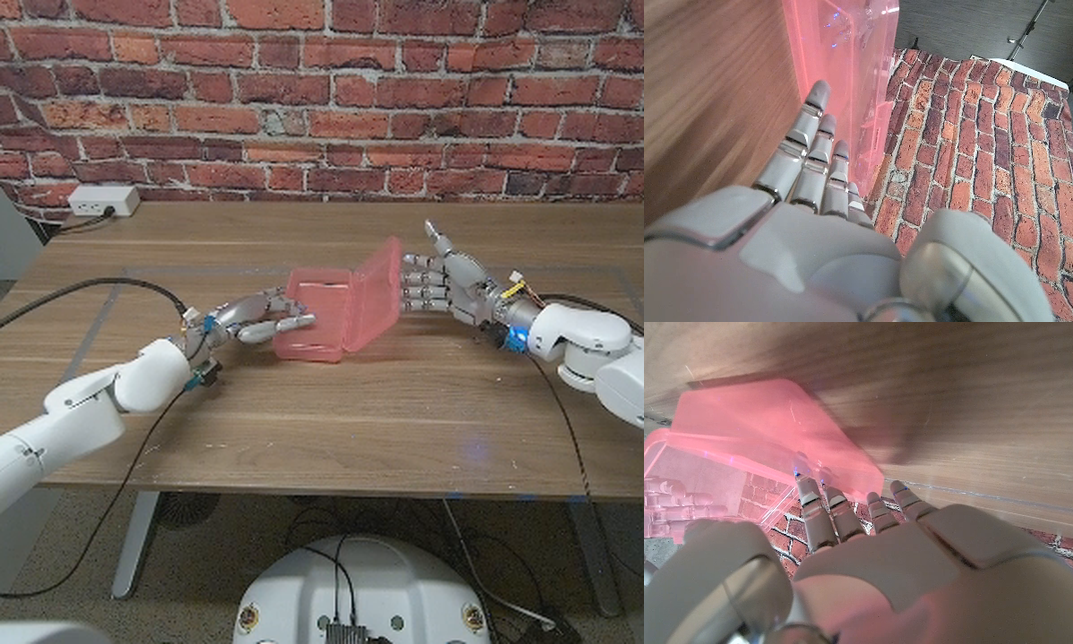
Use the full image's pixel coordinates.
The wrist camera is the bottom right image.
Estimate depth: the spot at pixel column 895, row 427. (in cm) 13.1 cm.
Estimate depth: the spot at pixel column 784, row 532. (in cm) 76.9 cm.
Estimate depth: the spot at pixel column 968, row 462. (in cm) 16.4 cm.
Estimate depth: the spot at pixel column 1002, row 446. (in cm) 12.7 cm.
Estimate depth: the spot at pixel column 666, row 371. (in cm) 12.4 cm.
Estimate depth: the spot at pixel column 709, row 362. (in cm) 10.4 cm.
